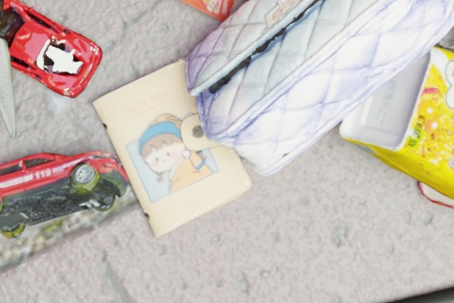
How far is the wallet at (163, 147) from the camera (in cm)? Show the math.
Edge pixels: (139, 78), (204, 214)
Actual span ≈ 11.6 cm
Span in pixels = √((204 - 139)² + (214 - 78)²) = 151 px
Focal length ≈ 840 px
Distance from the camera = focal length × actual span / span in pixels = 840 × 11.6 / 151 = 64.5 cm
